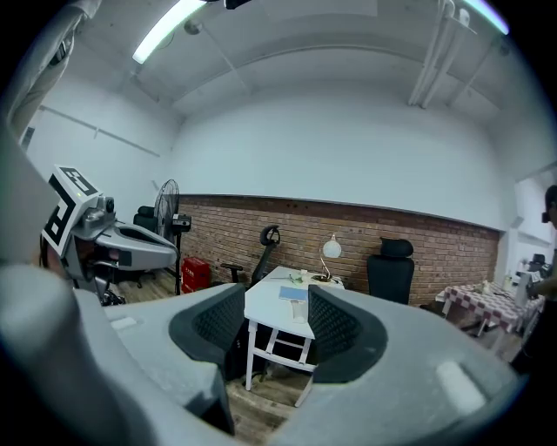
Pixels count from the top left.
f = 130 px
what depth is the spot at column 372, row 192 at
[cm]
I'd say 96.8 cm.
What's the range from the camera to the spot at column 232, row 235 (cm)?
I'd estimate 151.3 cm.
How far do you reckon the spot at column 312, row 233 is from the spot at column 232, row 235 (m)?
Straight line: 0.902 m.
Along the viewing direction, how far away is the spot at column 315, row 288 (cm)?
I'd say 8.7 cm.
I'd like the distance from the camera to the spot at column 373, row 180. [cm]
97.0 cm from the camera.
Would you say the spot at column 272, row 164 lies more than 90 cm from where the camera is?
Yes
